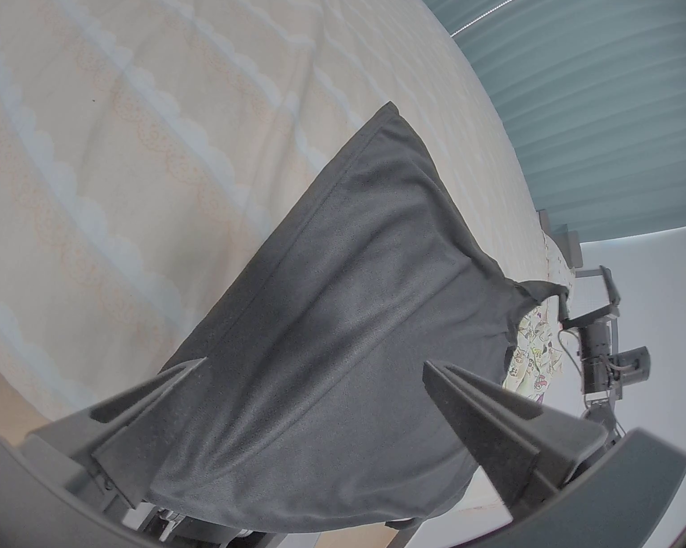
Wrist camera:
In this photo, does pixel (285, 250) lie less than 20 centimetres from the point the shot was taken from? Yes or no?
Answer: Yes.
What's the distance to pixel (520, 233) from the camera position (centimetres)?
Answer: Roughly 66.4 centimetres.
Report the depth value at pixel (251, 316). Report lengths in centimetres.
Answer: Roughly 12.7 centimetres.
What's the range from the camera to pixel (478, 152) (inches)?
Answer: Roughly 17.6 inches.
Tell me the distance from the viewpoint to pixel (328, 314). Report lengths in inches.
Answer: Roughly 6.3 inches.
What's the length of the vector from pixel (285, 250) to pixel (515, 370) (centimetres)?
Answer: Roughly 60.5 centimetres.
